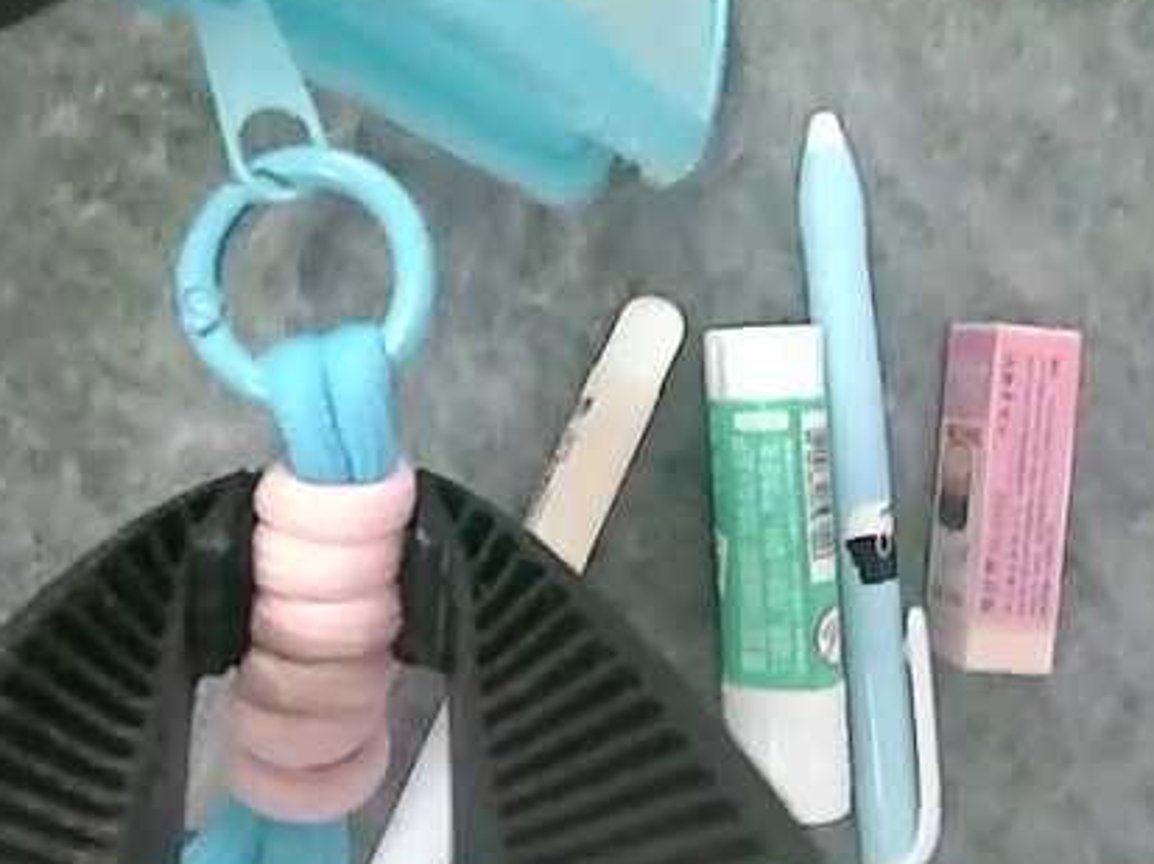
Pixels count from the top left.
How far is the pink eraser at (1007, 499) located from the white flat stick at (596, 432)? 2.8 inches.
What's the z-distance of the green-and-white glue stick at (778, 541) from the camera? 8.3 inches.
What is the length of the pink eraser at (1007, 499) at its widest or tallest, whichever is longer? 2.4 inches.
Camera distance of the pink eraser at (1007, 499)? 8.6 inches.
